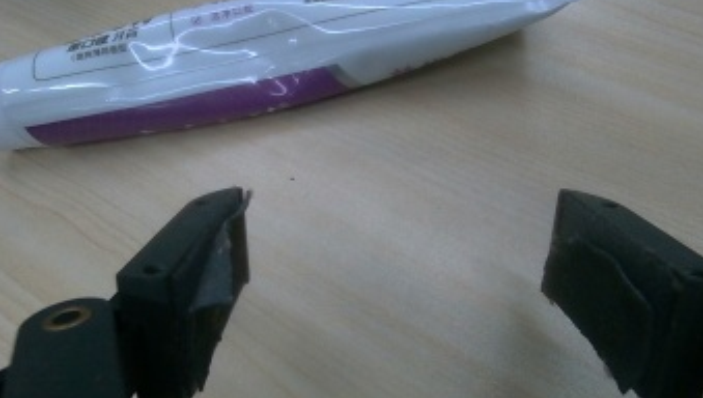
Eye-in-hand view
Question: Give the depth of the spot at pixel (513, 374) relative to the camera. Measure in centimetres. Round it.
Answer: Approximately 12cm.

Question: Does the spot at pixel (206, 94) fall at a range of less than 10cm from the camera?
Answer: No.

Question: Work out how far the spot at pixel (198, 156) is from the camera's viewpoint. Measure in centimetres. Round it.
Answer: Approximately 16cm.

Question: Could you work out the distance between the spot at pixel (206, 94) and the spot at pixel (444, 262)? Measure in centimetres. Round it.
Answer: Approximately 9cm.

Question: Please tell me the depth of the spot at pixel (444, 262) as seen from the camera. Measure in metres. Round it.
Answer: Approximately 0.13m.

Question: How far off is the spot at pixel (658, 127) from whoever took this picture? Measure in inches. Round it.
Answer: Approximately 5in.

